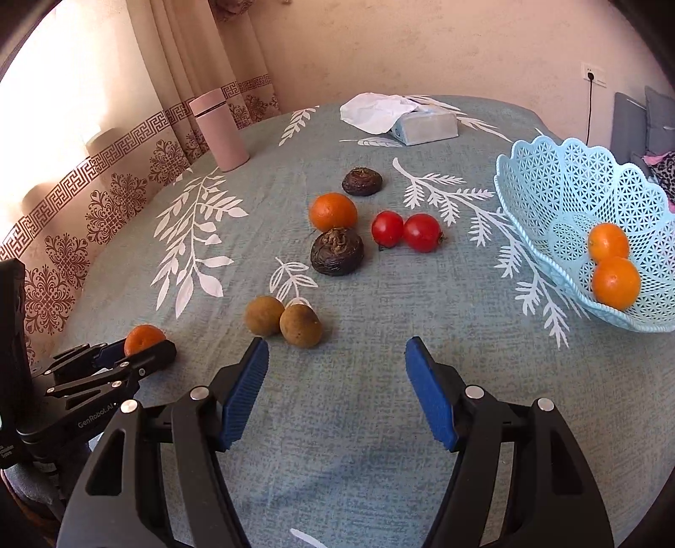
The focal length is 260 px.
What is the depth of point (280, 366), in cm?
15.4
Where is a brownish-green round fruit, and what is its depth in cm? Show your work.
Pixel: (301, 326)
Endpoints: (290, 306), (311, 347)
Span in the image = √((311 − 290)² + (347 − 306)²) = 46 px
Real span ≈ 2.8 cm
Distance from the camera = focal length × real span ÷ span in the image = 260 × 2.8 ÷ 46 = 15.8 cm
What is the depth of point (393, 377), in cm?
13.4
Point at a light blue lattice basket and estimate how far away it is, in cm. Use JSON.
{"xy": [542, 197], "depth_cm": 17.6}
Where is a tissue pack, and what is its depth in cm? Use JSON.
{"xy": [416, 128], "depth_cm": 29.9}
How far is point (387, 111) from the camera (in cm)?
30.2
